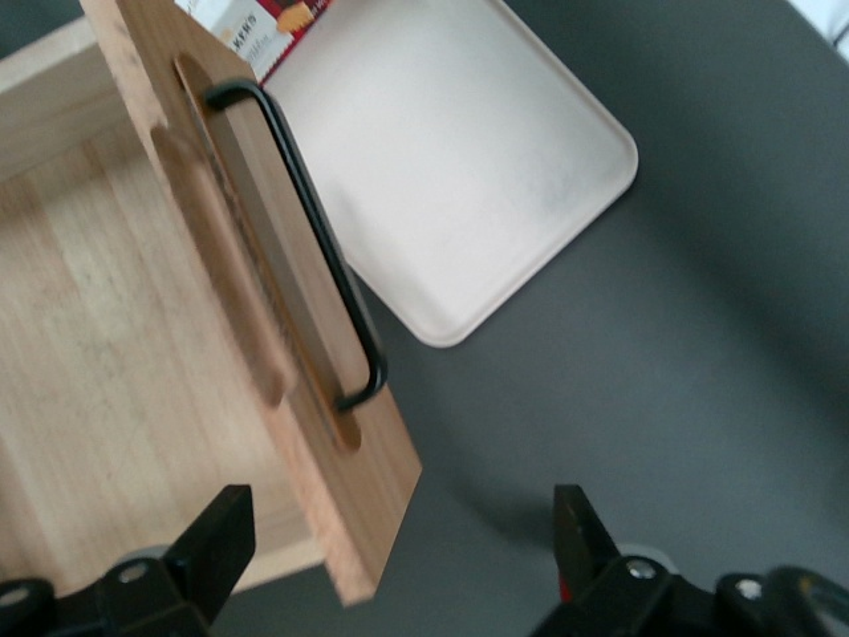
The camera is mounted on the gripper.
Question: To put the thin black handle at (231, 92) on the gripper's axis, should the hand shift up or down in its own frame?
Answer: Up

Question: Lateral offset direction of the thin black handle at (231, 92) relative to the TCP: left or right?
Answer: Left

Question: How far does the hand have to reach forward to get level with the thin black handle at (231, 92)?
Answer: 7.4 cm

